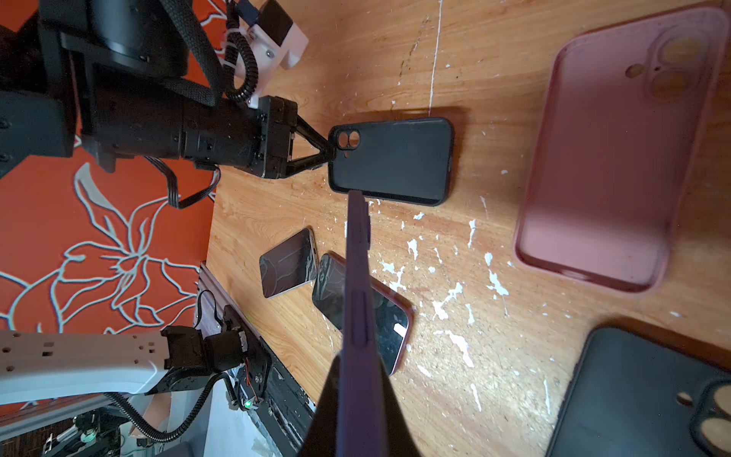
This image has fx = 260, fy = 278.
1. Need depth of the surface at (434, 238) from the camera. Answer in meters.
I'd estimate 0.243 meters.
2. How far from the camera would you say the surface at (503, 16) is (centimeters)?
21.1 centimeters, roughly.
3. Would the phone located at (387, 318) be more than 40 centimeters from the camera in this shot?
No
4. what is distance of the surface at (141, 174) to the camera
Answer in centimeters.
57.8 centimeters from the camera.
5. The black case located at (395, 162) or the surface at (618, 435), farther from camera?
The more distant is the black case located at (395, 162).
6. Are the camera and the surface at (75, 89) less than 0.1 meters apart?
No
